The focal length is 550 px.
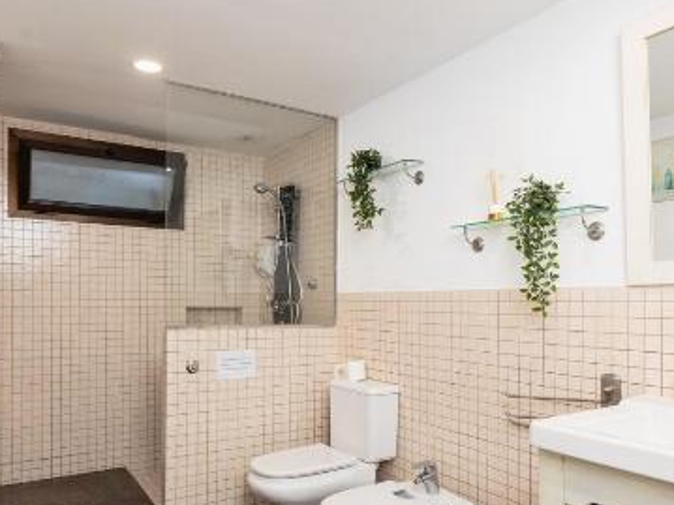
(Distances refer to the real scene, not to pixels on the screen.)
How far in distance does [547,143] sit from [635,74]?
37 centimetres

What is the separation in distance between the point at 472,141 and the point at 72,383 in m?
2.79

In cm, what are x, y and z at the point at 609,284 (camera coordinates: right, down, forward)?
(91, 11, 182)

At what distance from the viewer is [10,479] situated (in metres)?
3.17

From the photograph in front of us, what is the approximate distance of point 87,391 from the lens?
3.44m

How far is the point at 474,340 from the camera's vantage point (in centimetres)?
228

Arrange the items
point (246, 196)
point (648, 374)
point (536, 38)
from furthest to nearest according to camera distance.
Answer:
point (246, 196)
point (536, 38)
point (648, 374)

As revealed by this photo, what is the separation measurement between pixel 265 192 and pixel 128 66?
942 millimetres

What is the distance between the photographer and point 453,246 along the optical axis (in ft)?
7.98

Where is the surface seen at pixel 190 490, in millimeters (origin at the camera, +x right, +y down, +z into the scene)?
(-733, 1197, 2632)

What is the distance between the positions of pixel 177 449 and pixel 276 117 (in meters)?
1.87

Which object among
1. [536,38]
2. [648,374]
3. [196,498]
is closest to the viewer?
[648,374]

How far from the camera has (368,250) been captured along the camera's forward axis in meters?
2.94

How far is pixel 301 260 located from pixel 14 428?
2011 millimetres

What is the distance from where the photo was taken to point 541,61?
6.94 ft

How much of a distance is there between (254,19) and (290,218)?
1.26 m

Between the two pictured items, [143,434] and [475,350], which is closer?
[475,350]

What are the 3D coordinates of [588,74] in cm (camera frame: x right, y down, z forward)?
(86, -60, 194)

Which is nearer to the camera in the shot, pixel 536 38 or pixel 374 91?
pixel 536 38

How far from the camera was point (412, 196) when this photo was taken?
2693 millimetres

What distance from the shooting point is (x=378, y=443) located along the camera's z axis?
2.59 m

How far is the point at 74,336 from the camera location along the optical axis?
342 cm

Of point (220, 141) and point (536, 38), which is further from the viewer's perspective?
point (220, 141)
